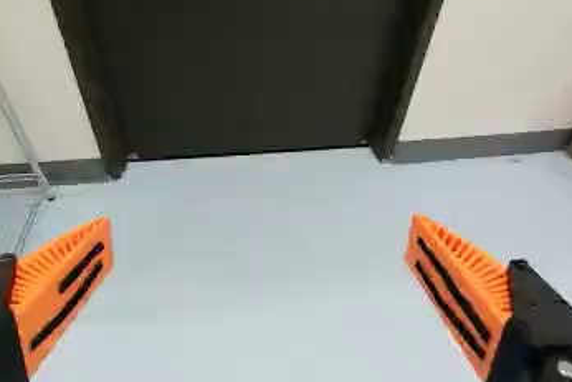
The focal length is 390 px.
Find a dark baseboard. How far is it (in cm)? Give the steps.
Location: (483, 148)
Edges: (392, 153), (571, 139)
Apparent span = sqrt((571 - 392)**2 + (153 - 139)**2) = 180 px
True span ~ 65.6 cm
Depth = focal length * true span / apparent span = 390 * 65.6 / 180 = 142.1 cm
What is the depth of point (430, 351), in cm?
89.5
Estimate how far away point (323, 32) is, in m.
1.130
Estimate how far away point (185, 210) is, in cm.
119.8
